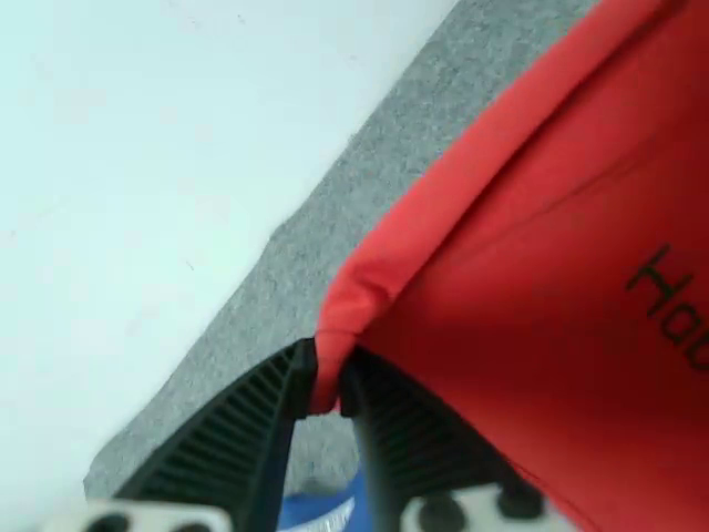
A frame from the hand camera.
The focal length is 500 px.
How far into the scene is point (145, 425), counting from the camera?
514 millimeters
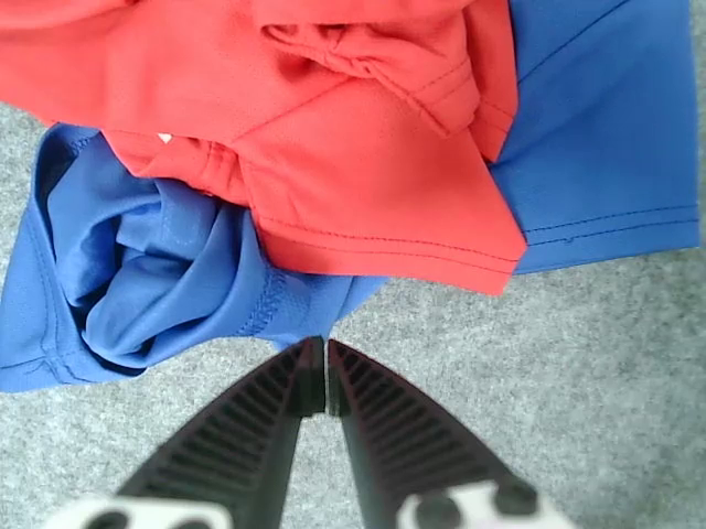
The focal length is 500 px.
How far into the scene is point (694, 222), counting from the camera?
198 millimeters
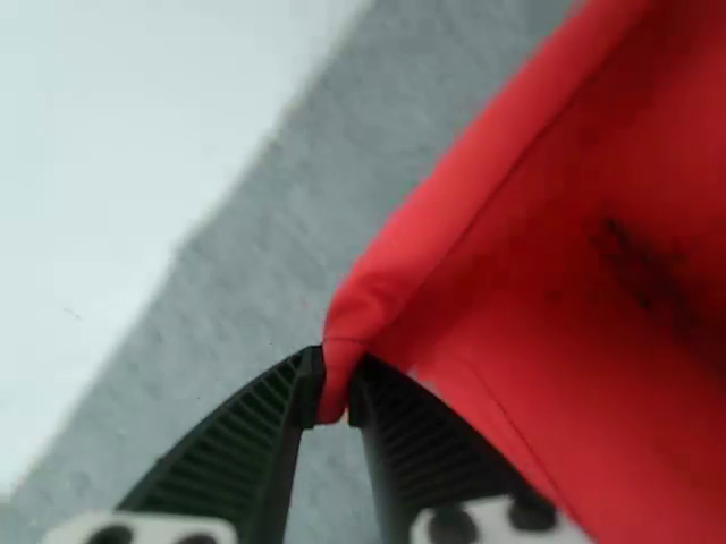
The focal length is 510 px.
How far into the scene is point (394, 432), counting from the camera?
99 millimeters
